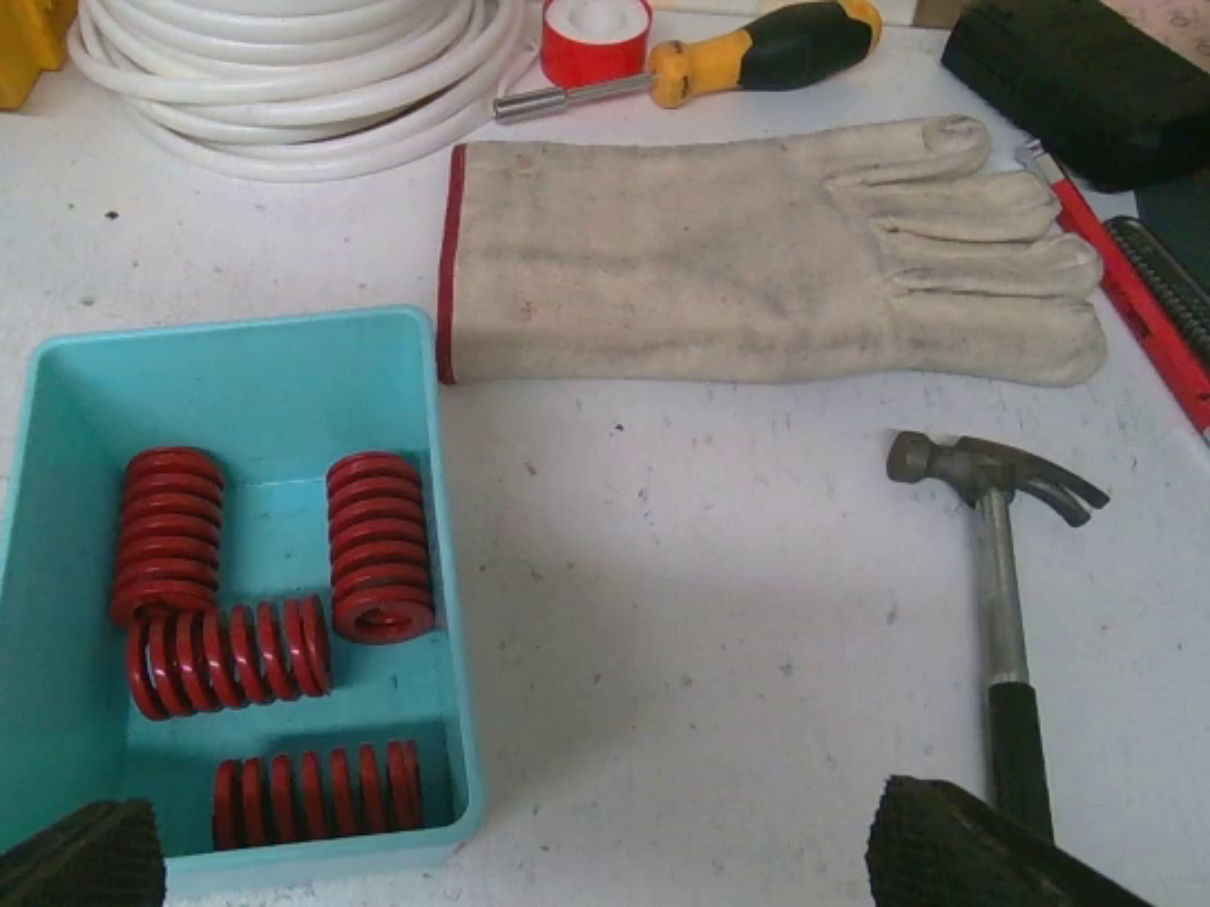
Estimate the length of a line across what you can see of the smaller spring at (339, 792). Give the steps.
Actual size ≈ 5.0 cm
Edge pixels: (216, 805), (418, 784)
Size in pixels = √((418 − 216)² + (805 − 784)²) = 203 px
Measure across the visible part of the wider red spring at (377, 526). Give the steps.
Actual size ≈ 5.7 cm
Edge pixels: (373, 451), (385, 641)
Size in pixels = √((385 − 373)² + (641 − 451)²) = 190 px
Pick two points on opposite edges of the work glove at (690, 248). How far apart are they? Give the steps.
Actual size ≈ 24.4 cm
Edge pixels: (445, 247), (1093, 251)
Size in pixels = √((1093 − 445)² + (251 − 247)²) = 648 px
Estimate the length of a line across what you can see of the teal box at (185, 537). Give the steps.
Actual size ≈ 15.0 cm
Edge pixels: (167, 330), (217, 891)
Size in pixels = √((217 − 167)² + (891 − 330)²) = 563 px
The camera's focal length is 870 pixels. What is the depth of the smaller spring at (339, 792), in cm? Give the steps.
Distance = focal length × actual size ÷ size in pixels = 870 × 5.0 ÷ 203 = 21.4 cm
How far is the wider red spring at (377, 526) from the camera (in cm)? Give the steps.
Distance = focal length × actual size ÷ size in pixels = 870 × 5.7 ÷ 190 = 26.1 cm
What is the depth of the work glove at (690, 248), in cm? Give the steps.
Distance = focal length × actual size ÷ size in pixels = 870 × 24.4 ÷ 648 = 32.8 cm
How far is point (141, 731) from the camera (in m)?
0.248
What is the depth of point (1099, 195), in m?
0.367
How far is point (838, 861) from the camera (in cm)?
23.6
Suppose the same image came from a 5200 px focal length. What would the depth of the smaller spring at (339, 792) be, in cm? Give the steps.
Distance = focal length × actual size ÷ size in pixels = 5200 × 5.0 ÷ 203 = 128.1 cm
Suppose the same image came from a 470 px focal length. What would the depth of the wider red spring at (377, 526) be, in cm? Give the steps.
Distance = focal length × actual size ÷ size in pixels = 470 × 5.7 ÷ 190 = 14.1 cm
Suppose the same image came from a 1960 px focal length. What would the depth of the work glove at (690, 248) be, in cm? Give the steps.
Distance = focal length × actual size ÷ size in pixels = 1960 × 24.4 ÷ 648 = 73.8 cm
